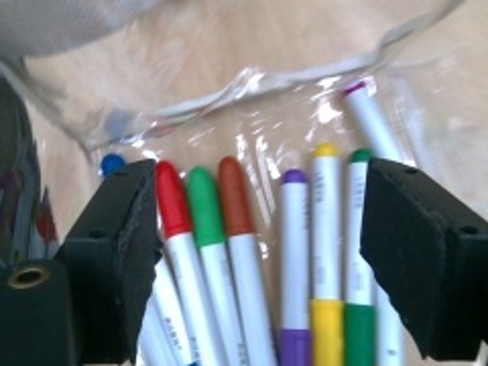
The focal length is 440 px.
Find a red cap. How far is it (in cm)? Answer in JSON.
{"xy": [167, 181], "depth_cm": 25.9}
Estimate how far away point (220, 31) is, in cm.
29.9
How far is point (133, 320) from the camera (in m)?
0.077
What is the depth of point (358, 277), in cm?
24.2
